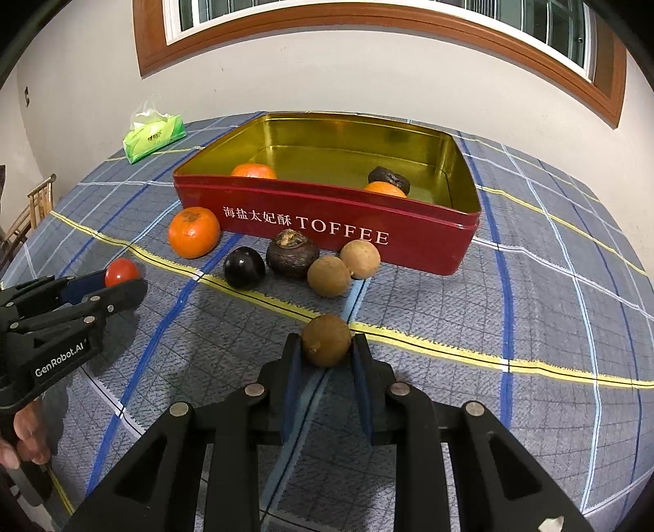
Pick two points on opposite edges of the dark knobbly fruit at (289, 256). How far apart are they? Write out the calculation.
True size: about 2.9 cm
Edge pixels: (278, 274), (304, 235)
Size in the image = sqrt((304 - 278)^2 + (274 - 235)^2) = 47 px
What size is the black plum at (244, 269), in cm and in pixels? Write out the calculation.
True size: about 2.6 cm
Edge pixels: (244, 246), (244, 289)
Size in the image = 289 - 246 = 43 px
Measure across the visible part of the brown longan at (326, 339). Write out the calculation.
True size: about 2.4 cm
Edge pixels: (318, 316), (336, 364)
Size in the image = sqrt((336 - 318)^2 + (364 - 316)^2) = 51 px
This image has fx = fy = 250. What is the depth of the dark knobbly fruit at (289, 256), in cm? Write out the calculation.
Distance from the camera = focal length * true size / size in the image = 250 * 2.9 / 47 = 15.4 cm
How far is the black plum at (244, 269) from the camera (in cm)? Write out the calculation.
Distance from the camera = focal length * true size / size in the image = 250 * 2.6 / 43 = 15.1 cm
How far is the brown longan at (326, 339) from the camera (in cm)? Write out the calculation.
Distance from the camera = focal length * true size / size in the image = 250 * 2.4 / 51 = 11.8 cm
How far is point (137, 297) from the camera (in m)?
0.14
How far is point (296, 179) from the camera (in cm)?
24.2
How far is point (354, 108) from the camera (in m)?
0.53
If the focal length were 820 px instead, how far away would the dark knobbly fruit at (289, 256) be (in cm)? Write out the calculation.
Distance from the camera = focal length * true size / size in the image = 820 * 2.9 / 47 = 50.6 cm
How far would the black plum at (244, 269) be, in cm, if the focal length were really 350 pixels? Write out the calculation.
Distance from the camera = focal length * true size / size in the image = 350 * 2.6 / 43 = 21.2 cm
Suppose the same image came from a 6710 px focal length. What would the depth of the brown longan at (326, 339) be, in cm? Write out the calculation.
Distance from the camera = focal length * true size / size in the image = 6710 * 2.4 / 51 = 315.8 cm
